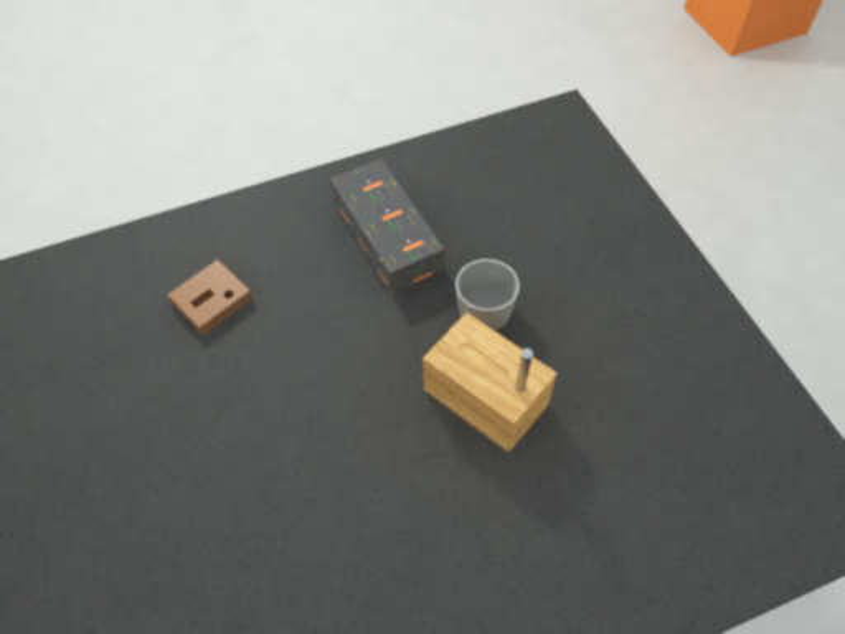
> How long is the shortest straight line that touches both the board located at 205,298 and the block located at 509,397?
About 25 cm
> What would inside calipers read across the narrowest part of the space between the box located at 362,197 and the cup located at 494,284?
About 4 cm
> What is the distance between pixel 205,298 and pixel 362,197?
About 23 cm
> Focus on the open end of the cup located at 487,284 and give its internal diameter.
About 7 cm
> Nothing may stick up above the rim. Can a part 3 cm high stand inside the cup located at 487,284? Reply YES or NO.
YES
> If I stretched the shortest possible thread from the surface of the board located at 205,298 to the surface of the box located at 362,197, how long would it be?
About 15 cm
